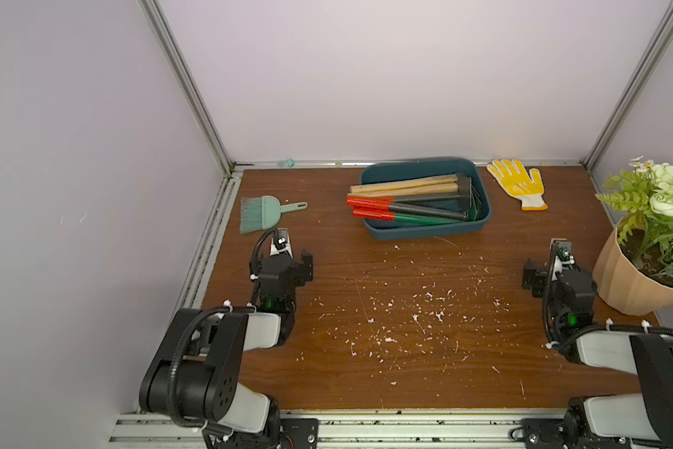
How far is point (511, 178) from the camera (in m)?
1.20
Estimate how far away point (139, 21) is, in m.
0.86
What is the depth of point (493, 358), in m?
0.86
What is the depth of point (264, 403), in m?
0.65
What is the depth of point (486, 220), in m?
1.01
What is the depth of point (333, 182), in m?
1.20
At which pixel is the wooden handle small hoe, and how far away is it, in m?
(463, 185), 1.135 m
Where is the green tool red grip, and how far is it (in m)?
(366, 215), 0.995 m
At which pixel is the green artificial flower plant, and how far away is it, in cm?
(666, 224), 74.4 cm
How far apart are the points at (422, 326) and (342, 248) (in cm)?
29.7
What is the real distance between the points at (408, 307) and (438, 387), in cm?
18.7
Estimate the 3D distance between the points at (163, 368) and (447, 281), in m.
0.67
